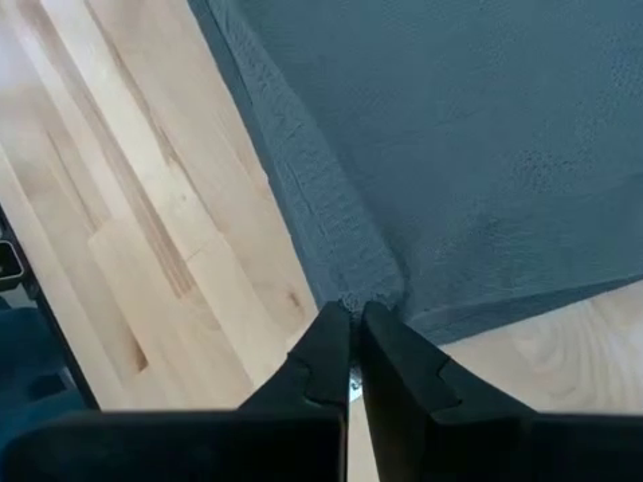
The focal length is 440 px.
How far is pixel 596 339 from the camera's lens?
238mm

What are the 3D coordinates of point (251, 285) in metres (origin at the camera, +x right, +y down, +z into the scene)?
(-0.053, 0.034, 0.330)

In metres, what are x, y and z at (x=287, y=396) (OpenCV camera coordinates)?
(-0.005, 0.022, 0.060)

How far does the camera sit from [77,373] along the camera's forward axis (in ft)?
1.420

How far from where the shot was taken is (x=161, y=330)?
0.376 m

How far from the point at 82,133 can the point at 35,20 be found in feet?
0.405

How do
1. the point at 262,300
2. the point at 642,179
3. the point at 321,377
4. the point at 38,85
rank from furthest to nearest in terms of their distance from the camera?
the point at 38,85
the point at 262,300
the point at 642,179
the point at 321,377

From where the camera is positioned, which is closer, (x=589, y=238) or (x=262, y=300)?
(x=589, y=238)

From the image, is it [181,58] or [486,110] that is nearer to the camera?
[486,110]

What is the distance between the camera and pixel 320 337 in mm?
81

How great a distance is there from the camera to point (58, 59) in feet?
1.309

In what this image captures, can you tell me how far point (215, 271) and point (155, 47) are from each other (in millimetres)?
187

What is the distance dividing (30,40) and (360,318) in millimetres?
480

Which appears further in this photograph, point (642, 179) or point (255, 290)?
point (255, 290)

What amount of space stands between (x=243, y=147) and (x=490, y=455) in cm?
30.3

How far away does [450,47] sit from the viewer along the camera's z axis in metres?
0.251

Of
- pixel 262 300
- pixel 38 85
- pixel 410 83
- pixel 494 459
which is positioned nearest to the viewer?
pixel 494 459

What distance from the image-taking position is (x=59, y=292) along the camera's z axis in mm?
432

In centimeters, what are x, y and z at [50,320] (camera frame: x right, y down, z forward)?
(-28.1, 8.2, 44.3)

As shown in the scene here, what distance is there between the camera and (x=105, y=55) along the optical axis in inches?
14.67

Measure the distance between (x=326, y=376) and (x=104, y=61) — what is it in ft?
1.319

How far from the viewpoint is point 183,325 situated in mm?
364

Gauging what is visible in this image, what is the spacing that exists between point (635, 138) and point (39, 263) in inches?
19.93
